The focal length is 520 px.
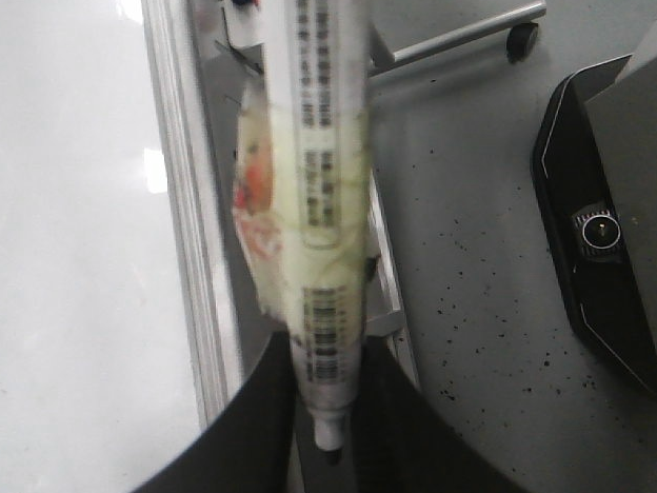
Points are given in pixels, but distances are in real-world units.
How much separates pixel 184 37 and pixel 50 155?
0.074 metres

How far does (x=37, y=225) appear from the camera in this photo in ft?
0.618

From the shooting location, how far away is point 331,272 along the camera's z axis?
88mm

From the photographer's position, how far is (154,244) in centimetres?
20.3

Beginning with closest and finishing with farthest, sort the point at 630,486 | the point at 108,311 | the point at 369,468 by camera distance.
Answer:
the point at 369,468 → the point at 108,311 → the point at 630,486

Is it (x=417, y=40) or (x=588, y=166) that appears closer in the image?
(x=588, y=166)

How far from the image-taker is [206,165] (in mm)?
212

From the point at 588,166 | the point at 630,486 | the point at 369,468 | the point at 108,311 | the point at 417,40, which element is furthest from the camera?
the point at 417,40

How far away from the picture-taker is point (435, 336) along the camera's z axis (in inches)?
39.68

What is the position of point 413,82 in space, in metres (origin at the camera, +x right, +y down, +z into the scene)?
(0.172, -0.333, 1.046)

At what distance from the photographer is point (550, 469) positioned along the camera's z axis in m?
0.927

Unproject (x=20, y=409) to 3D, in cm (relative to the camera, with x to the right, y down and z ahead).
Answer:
(-10.3, 5.4, 17.7)

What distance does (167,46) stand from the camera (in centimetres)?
21.5

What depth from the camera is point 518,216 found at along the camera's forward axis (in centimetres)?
95.7

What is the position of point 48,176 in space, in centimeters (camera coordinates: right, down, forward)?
(-10.3, -2.6, 19.2)

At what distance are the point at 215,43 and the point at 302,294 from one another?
305 millimetres

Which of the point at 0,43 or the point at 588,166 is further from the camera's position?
the point at 588,166

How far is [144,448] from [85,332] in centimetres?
4.6

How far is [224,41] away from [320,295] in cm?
33.0

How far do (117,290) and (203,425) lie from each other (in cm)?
6.0

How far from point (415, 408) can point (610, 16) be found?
3.527 ft

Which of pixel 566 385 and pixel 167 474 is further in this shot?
pixel 566 385

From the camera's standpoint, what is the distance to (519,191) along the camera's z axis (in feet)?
3.149
